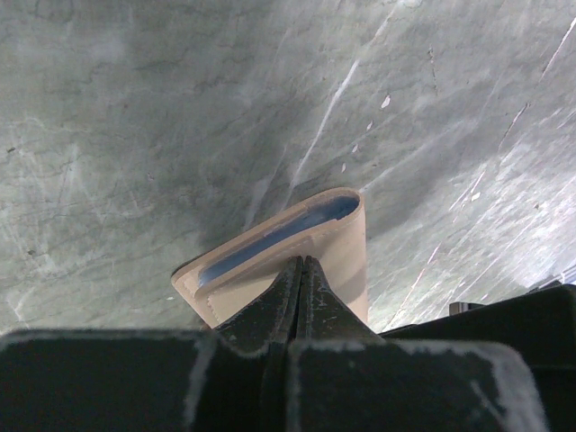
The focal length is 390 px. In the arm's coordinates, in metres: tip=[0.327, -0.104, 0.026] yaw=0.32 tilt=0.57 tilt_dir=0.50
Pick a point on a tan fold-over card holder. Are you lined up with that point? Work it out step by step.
Tan fold-over card holder: at (317, 229)
Where the gripper would land: (279, 230)
Gap right in the image ≈ 0.007 m
Gap up in the image ≈ 0.012 m
Image right, in the arm's axes = (cos(yaw), sin(yaw)) = (cos(0.32), sin(0.32)) = (0.949, 0.315)
Image up, in the arm's axes = (-sin(yaw), cos(yaw)) = (-0.315, 0.949)
Move = gap right × image right + gap up × image up = 0.007 × (0.949, 0.315) + 0.012 × (-0.315, 0.949) = (0.003, 0.014) m
Target = tip + move = (0.327, -0.104) + (0.003, 0.014) = (0.330, -0.090) m
Length of the move = √(0.003² + 0.014²) = 0.014 m
Lined up (within 0.02 m)? 0.014 < 0.02, so yes
